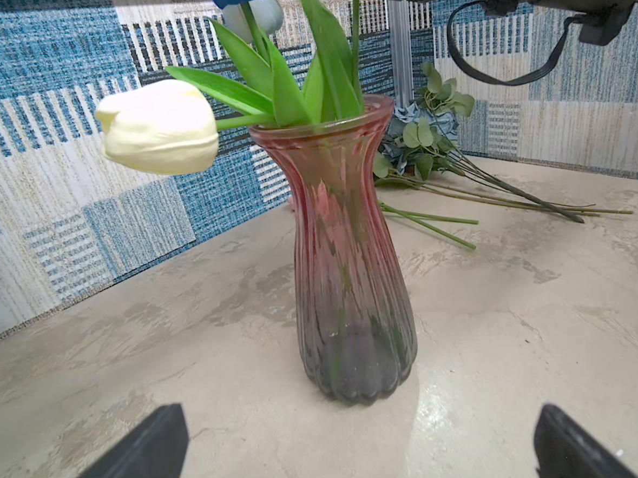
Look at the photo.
Camera distance of the point at (531, 67)? No need to be exact. Tell me briefly. Looks like 25 in.
Camera distance of the point at (60, 436)? No need to be exact. Tell me briefly. Looks like 14 in.
Camera distance of the point at (197, 165)? No need to be exact. Tell me briefly. Looks like 6 in.
Camera distance of the point at (453, 359)? No need to be exact. Tell me briefly. Looks like 13 in.
Camera distance of the point at (518, 449)? No need to be exact. Tell me briefly. Looks like 10 in.
